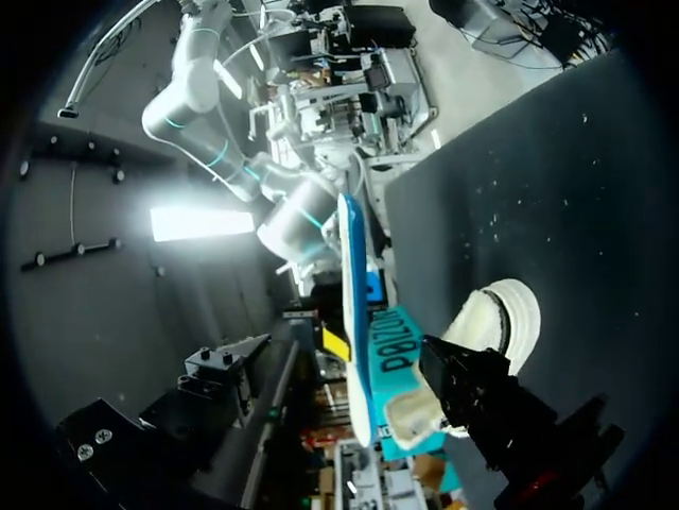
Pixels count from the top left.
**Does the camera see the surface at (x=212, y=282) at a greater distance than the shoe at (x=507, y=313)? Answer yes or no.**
yes

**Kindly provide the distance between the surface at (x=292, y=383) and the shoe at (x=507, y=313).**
about 4878 millimetres

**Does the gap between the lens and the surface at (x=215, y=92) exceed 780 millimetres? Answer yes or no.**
no

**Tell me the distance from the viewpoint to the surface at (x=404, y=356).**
about 456 millimetres

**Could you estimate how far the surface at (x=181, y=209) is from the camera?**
about 1757 millimetres

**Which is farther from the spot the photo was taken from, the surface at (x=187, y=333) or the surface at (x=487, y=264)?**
the surface at (x=187, y=333)

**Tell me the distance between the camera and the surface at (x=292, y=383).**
about 4136 millimetres

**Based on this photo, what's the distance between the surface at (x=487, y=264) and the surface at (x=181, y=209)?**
about 2418 millimetres

